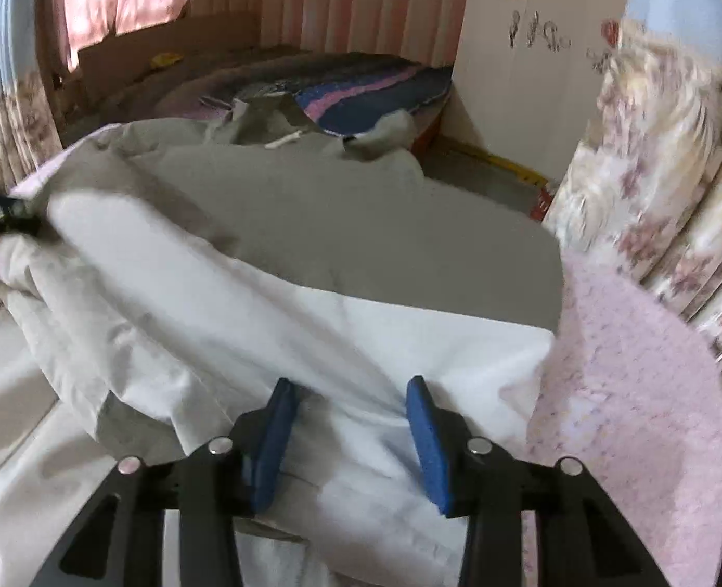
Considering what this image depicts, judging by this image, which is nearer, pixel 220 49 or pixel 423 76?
pixel 423 76

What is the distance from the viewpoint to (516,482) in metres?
0.060

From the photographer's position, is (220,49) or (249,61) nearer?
(249,61)

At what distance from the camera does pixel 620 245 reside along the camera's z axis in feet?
0.718

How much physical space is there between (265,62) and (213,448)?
2411 mm

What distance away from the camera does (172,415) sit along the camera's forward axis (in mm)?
96

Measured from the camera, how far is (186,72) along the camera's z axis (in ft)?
5.064

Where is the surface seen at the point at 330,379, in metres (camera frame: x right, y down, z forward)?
(-0.011, 0.032, 0.115)

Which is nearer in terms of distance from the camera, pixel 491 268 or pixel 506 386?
pixel 506 386

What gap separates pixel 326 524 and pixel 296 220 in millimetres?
135

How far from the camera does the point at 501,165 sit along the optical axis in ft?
6.888

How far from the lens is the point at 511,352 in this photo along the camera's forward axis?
0.387 ft

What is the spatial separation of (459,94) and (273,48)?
1.880 metres

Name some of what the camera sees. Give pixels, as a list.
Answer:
- pink flowered sheet [636, 404]

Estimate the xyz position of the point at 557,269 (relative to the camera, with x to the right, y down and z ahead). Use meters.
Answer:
(0.124, -0.016, 0.174)

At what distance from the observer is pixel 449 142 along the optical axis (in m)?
2.161

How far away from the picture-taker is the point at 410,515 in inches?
3.72

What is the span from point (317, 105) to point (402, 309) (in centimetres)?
117.6
